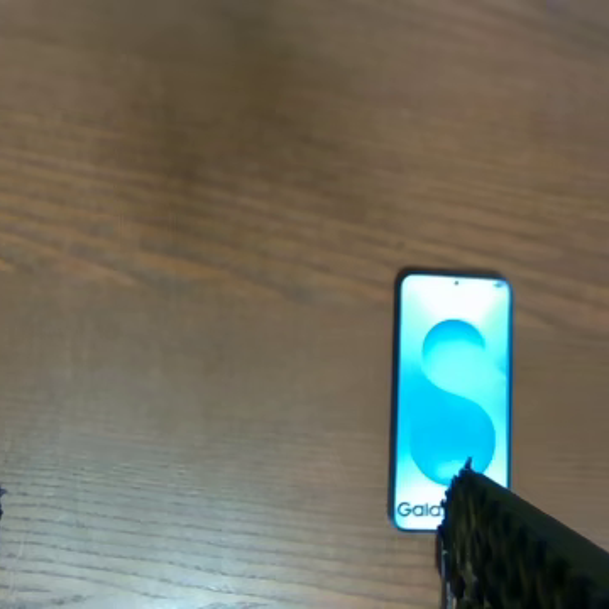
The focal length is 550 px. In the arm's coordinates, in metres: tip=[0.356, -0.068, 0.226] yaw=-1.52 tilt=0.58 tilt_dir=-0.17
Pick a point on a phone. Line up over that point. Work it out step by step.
Phone: at (452, 305)
Spot straight below the gripper: (167, 402)
Offset right in the picture ≈ 0.174 m
Offset up in the picture ≈ 0.060 m
Picture right, in the arm's axes = (cos(yaw), sin(yaw)) = (cos(-1.52), sin(-1.52)) = (0.051, -0.999)
Picture up, in the arm's axes = (-sin(yaw), cos(yaw)) = (0.999, 0.051)
Move = offset right · picture right + offset up · picture up = 0.174 · (0.051, -0.999) + 0.060 · (0.999, 0.051) = (0.069, -0.171) m
Goal = tip + move = (0.356, -0.068) + (0.069, -0.171) = (0.425, -0.239) m
Length of the move = √(0.069² + (-0.171)²) = 0.184 m
Lined up to begin with (within 0.02 m)? 0.184 ≥ 0.02, so no
